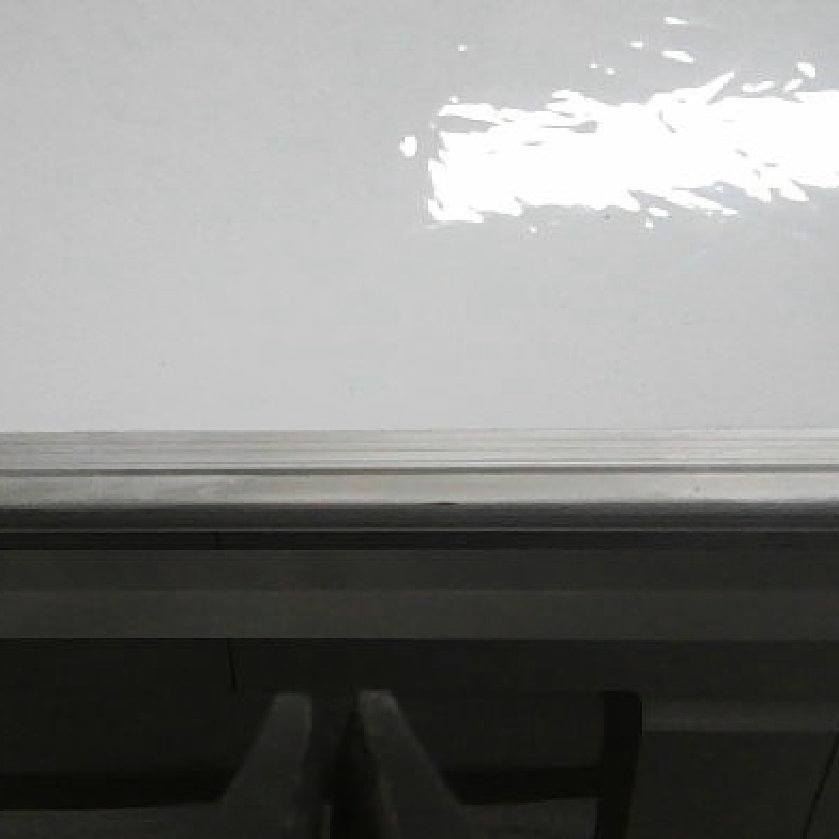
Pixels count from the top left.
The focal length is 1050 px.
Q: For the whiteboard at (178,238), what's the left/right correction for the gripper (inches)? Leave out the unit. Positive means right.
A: -1.4
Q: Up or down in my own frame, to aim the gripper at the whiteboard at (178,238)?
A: up
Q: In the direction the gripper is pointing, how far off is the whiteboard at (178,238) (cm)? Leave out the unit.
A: 16.5
